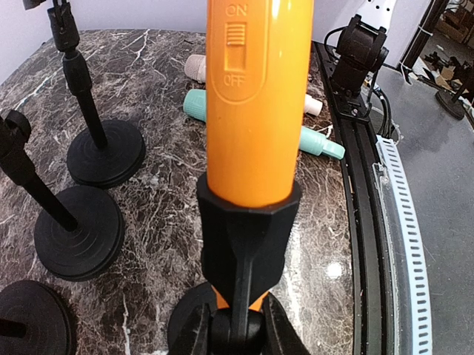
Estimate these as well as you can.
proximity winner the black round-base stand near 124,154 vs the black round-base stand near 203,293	The black round-base stand near 203,293.
